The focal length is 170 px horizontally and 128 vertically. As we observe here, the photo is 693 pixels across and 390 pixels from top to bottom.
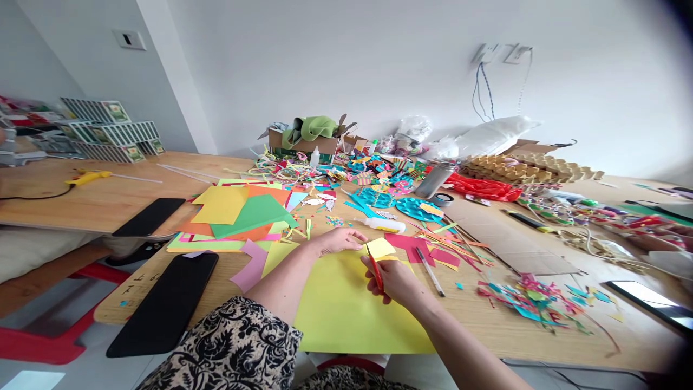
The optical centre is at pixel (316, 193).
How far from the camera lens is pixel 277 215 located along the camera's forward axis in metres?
0.473

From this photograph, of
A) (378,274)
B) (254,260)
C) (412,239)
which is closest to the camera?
(378,274)

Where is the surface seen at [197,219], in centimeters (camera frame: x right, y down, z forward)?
(-30.6, 8.7, 43.5)

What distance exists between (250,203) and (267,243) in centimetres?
17.4

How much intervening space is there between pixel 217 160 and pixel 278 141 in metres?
0.338

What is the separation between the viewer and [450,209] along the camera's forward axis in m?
0.606

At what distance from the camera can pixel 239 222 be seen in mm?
437

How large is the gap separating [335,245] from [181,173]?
695 millimetres

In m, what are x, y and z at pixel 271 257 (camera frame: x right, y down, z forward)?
(-0.096, 0.180, 0.366)

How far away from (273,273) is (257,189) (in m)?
0.371

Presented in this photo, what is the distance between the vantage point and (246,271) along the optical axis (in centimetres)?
33.3

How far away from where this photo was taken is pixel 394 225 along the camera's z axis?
462mm

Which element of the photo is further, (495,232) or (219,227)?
(495,232)

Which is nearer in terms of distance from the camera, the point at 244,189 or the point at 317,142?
the point at 244,189

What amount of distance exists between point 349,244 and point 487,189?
2.412 ft

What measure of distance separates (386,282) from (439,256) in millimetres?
242

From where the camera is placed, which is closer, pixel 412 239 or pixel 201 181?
pixel 412 239

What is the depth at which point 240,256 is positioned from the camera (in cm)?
36.1

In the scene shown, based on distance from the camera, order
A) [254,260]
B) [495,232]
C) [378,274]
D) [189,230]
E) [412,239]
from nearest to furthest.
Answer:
[378,274]
[254,260]
[189,230]
[412,239]
[495,232]

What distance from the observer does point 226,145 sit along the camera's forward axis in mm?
1383

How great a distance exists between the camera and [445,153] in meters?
1.018

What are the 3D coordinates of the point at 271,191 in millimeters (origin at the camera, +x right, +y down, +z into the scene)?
(-152, -13, 574)

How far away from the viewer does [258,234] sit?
412mm
